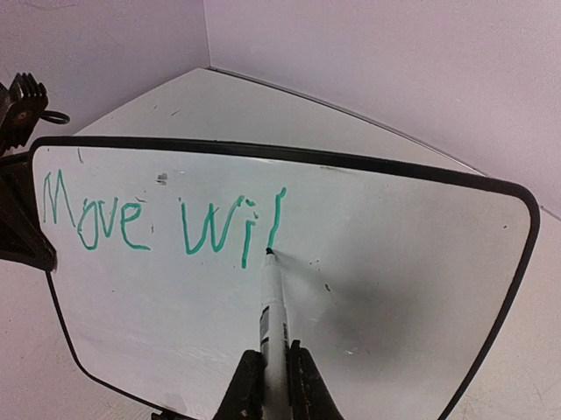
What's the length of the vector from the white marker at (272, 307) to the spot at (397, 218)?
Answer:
6.2 cm.
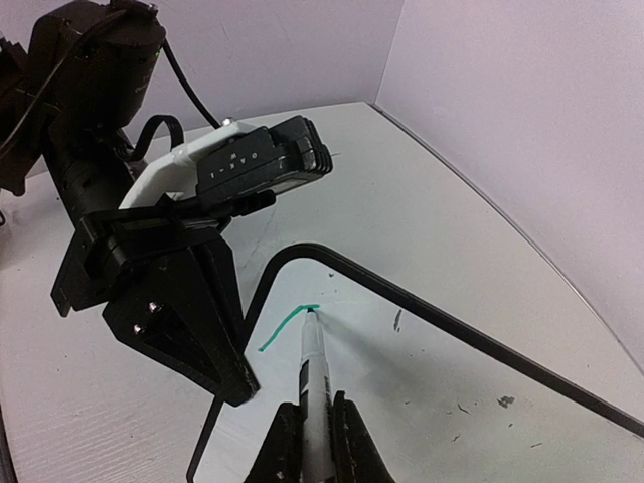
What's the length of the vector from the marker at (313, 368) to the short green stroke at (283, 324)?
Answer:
3.8 cm.
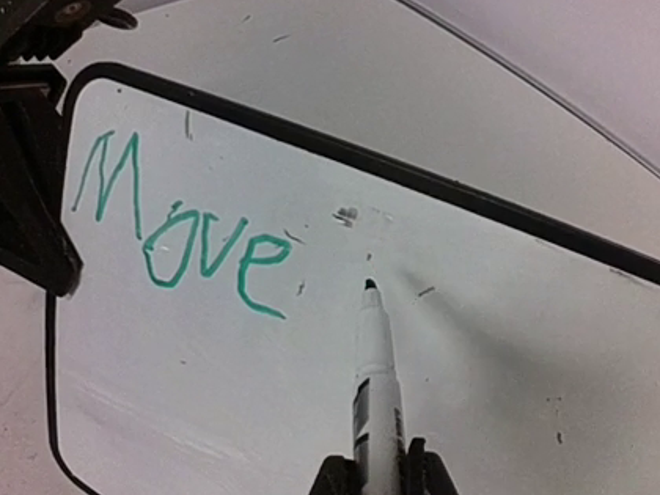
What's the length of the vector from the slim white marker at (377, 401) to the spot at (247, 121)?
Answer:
9.1 cm.
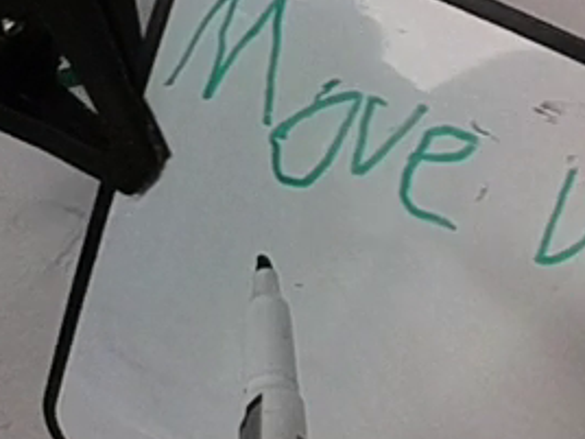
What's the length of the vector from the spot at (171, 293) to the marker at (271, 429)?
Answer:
13.8 cm.
